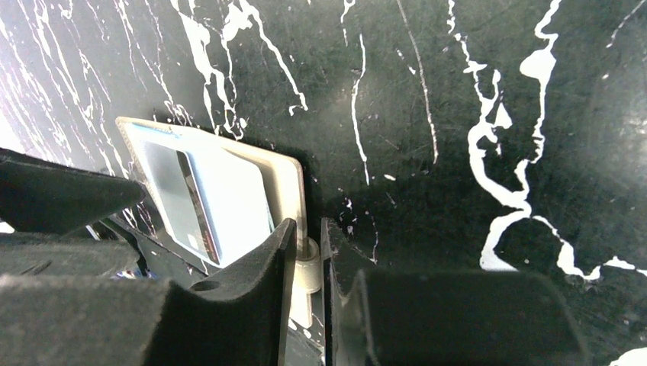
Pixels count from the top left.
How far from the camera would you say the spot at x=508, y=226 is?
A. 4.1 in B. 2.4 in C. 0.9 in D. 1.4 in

A.

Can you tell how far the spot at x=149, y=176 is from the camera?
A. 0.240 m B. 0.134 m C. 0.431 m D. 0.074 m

A.

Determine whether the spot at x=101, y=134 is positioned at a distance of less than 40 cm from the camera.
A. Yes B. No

A.

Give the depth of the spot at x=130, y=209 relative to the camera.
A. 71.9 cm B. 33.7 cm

B.

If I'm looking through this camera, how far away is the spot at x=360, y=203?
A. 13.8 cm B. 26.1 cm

A.

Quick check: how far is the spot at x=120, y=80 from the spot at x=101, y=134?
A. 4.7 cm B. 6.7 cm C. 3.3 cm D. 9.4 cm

D.

